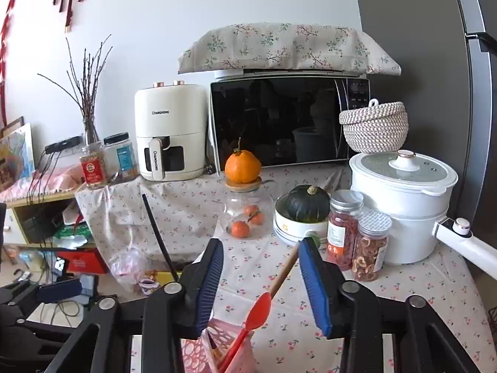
> If the arm reached for the image centre instead of the fruit jar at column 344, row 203, which way would it need to shift to reach the fruit jar, left or right? Return JSON.
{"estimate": "right"}
> Before grasping, the arm should get the fruit jar into the image centre. Should the camera yaw left or right? Return JSON.
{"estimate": "right"}
